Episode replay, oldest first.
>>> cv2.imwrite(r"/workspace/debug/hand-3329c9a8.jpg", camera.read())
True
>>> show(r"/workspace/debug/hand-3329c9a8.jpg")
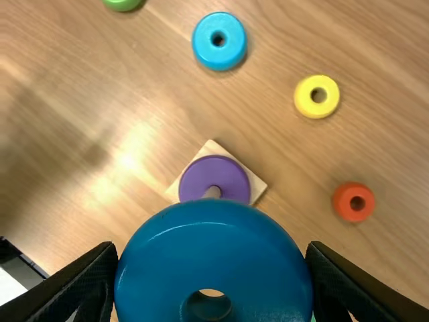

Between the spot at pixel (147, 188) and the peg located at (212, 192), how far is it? 10.4 cm
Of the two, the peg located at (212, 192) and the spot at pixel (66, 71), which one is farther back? the spot at pixel (66, 71)
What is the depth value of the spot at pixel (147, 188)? 31.9 cm
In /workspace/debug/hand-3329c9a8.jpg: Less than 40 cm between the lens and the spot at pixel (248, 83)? yes
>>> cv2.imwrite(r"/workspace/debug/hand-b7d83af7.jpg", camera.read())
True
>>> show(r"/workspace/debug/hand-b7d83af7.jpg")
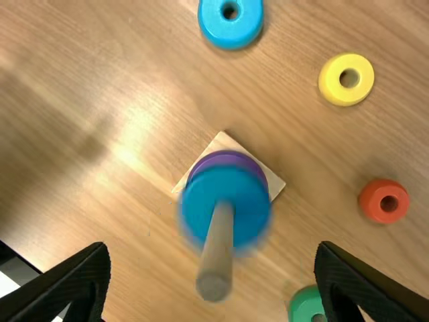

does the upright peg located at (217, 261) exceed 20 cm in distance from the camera no
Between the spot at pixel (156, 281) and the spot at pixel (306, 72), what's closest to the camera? the spot at pixel (306, 72)
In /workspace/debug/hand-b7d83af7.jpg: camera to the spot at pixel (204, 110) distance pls 27.1 cm
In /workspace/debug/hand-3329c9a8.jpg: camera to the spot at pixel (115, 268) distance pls 7.5 cm
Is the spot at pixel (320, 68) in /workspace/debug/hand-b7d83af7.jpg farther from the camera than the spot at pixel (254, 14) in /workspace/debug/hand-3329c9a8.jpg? no
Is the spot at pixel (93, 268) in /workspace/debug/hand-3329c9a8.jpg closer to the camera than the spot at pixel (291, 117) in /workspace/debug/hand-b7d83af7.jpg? yes
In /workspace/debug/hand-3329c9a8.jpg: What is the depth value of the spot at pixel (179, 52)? 30.9 cm
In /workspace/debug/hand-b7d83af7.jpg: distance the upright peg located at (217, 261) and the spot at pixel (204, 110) 19.2 cm
